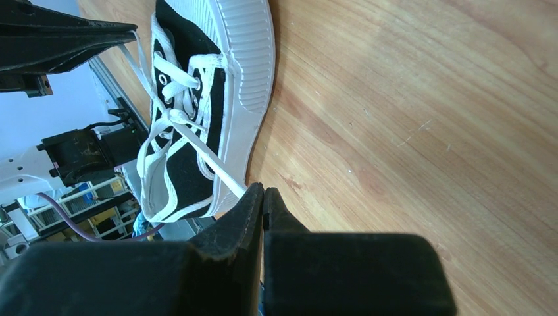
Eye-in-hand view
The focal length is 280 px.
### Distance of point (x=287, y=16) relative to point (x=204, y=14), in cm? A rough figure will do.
5 cm.

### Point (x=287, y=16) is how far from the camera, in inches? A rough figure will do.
6 in.

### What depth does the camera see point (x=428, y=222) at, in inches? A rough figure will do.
6 in.

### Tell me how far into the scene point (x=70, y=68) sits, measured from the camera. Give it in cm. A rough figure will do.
26 cm.

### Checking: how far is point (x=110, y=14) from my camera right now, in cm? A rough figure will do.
41 cm.

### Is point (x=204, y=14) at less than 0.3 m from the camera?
Yes.

